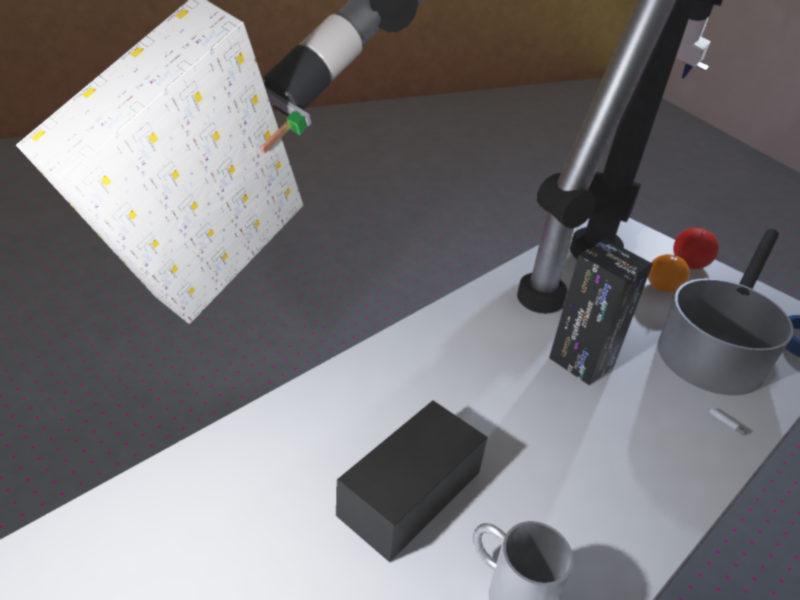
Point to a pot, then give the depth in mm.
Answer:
(730, 324), 1109 mm

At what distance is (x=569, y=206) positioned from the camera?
0.997 metres

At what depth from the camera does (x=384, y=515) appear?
716 mm

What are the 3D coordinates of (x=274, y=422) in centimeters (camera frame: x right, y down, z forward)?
(-16.9, 16.4, 89.9)

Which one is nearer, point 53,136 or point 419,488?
point 53,136

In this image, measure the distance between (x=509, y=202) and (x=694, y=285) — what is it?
202.9 centimetres

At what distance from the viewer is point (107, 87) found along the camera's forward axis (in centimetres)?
56.9

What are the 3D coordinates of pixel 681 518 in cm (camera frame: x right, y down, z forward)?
(34.8, 27.0, 82.7)

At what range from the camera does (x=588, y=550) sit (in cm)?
78.2

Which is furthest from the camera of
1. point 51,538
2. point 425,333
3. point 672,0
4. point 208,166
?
point 425,333

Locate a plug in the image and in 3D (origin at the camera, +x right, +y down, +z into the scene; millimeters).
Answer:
(728, 421), at (467, 173, 952)

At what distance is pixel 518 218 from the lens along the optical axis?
9.689 ft

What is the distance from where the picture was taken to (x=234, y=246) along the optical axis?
791 mm

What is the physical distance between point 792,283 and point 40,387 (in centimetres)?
276.9

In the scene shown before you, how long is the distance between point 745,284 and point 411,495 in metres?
0.680

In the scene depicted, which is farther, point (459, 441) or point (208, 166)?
point (459, 441)

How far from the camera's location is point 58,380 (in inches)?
78.75

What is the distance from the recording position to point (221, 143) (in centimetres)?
66.5

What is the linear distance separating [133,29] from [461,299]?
2.722m
